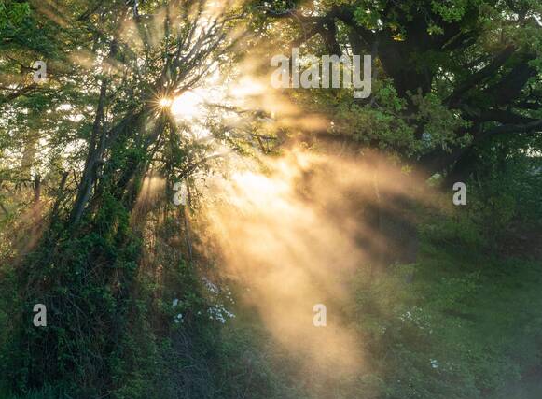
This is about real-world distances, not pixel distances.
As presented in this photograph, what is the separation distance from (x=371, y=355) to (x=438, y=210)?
11846mm

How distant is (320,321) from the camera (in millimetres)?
22517

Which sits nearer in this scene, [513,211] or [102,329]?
[102,329]

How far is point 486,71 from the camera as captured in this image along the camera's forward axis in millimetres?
26772

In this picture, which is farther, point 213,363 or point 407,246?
point 407,246

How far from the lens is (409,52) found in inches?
1061

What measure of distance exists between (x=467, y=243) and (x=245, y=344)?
1481 centimetres

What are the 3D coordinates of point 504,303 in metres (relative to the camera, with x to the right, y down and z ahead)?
(5.92, 2.63, 29.39)

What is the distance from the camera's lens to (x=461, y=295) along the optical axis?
1107 inches

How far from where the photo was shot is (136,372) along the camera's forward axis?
19045mm

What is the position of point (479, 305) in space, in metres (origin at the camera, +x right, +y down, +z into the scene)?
(5.24, 2.64, 29.03)

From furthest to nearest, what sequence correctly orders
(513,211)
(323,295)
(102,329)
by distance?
(513,211)
(323,295)
(102,329)

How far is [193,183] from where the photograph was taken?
19636 millimetres

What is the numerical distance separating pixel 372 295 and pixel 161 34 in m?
7.16

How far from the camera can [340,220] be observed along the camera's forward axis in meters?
27.3

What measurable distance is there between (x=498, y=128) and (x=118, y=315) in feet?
38.8

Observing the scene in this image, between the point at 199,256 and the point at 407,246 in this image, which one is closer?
the point at 199,256

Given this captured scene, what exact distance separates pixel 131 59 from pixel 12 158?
2709 mm

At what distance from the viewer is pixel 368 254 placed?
2738cm

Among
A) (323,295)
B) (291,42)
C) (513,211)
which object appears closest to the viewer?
(323,295)

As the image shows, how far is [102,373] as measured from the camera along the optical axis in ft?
62.3

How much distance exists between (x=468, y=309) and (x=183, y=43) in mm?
12274

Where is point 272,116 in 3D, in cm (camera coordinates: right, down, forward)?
(4, -167, 2329)
